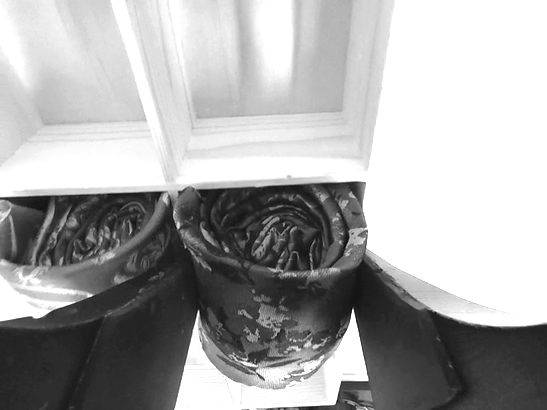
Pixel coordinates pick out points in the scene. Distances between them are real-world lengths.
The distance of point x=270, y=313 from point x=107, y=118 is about 0.119m.
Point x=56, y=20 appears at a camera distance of 0.129m.
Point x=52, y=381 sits 0.057m from the camera.
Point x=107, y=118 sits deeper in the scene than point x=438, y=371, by 0.088m.
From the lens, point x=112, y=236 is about 0.140m away.
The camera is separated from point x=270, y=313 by 0.103m.
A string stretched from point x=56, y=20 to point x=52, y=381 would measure 0.134m.
